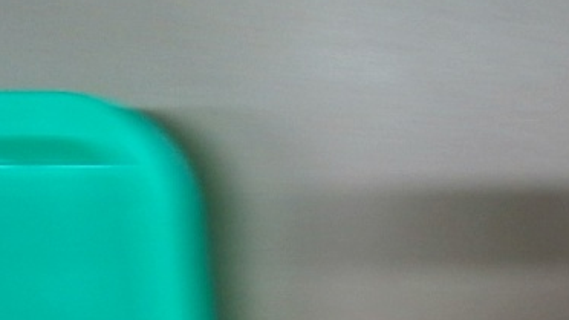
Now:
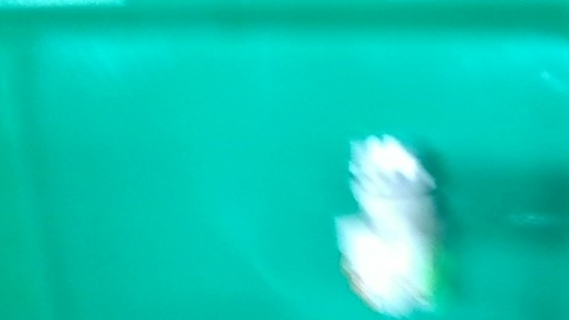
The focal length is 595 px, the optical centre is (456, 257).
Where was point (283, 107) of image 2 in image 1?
out of view
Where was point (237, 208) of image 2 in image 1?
out of view
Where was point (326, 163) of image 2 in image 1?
out of view
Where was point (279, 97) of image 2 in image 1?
out of view
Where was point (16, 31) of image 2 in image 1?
out of view
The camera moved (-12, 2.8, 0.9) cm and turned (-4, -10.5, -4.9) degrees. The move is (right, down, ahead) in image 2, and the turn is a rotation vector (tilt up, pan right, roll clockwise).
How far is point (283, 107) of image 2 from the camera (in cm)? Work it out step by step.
Same point in image 1: out of view, so can't triangulate
Estimated depth ≈ 25.5 cm
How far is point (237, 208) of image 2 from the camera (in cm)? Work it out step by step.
Same point in image 1: out of view, so can't triangulate
Estimated depth ≈ 27.5 cm
